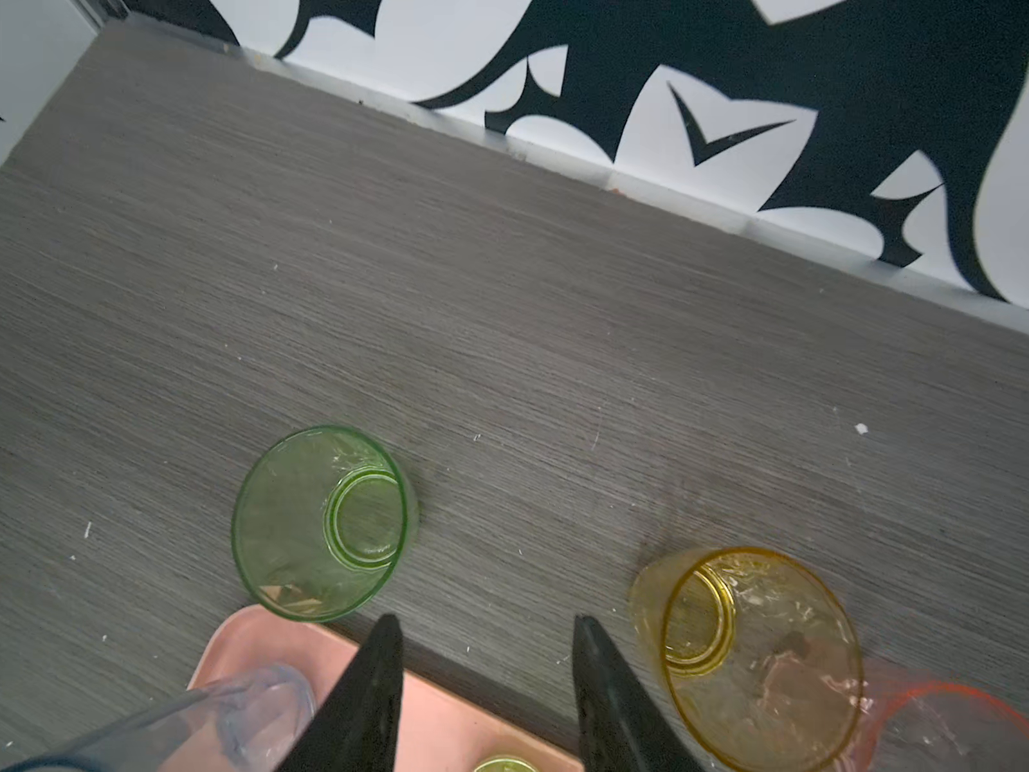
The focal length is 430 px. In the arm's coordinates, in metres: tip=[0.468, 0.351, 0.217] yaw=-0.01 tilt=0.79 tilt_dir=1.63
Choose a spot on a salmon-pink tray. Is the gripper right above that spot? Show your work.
Salmon-pink tray: pixel (454, 735)
Where the gripper would land: (507, 572)
Offset right in the image ≈ -0.032 m
Offset up in the image ≈ -0.084 m
Image right, in the arm's axes = (cos(yaw), sin(yaw)) = (cos(-0.01), sin(-0.01)) = (1.000, -0.010)
Image up, in the arm's axes = (-sin(yaw), cos(yaw)) = (0.010, 1.000)
Move = offset right · image right + offset up · image up = -0.032 · (1.000, -0.010) + (-0.084) · (0.010, 1.000) = (-0.033, -0.084) m
Goal = tip + move = (0.468, 0.351) + (-0.033, -0.084) = (0.435, 0.267) m
Distance to move = √((-0.033)² + (-0.084)²) = 0.090 m
Lined up (within 0.02 m)? 0.090 ≥ 0.02, so no
